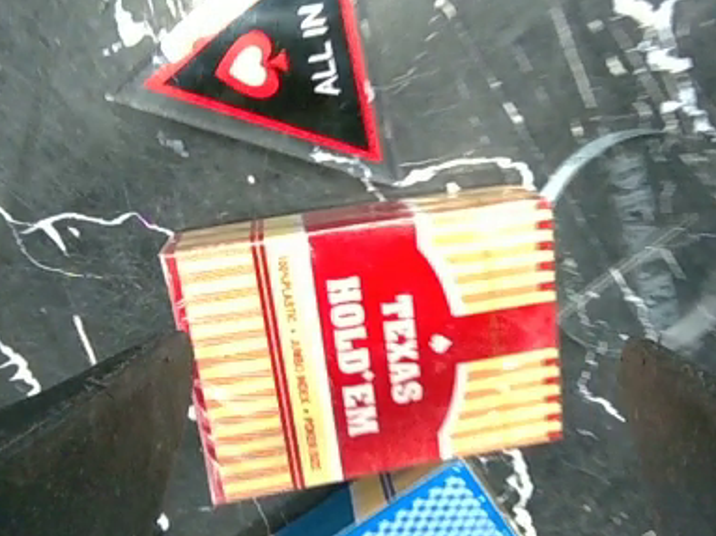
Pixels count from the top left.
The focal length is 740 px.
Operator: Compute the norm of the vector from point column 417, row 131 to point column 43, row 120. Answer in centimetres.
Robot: 8.9cm
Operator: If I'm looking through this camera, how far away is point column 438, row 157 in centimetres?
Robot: 18.7cm
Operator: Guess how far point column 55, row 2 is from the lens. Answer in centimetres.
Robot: 16.8cm
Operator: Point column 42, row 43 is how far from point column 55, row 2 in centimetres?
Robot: 1.0cm
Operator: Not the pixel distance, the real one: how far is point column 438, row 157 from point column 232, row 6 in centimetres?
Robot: 6.1cm
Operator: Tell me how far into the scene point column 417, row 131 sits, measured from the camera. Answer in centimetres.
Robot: 18.5cm
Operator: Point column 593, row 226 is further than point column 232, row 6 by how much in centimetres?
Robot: 2.9cm
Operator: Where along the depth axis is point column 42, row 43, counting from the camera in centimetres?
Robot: 17.0cm
